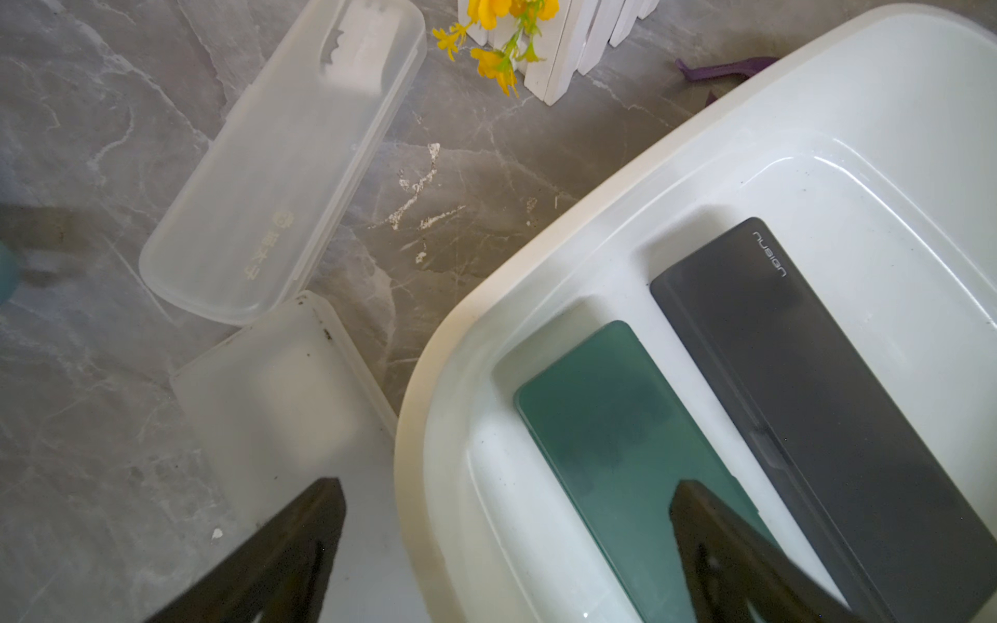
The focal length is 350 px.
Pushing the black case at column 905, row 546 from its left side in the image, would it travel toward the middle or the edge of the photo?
the edge
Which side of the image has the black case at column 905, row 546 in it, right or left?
right
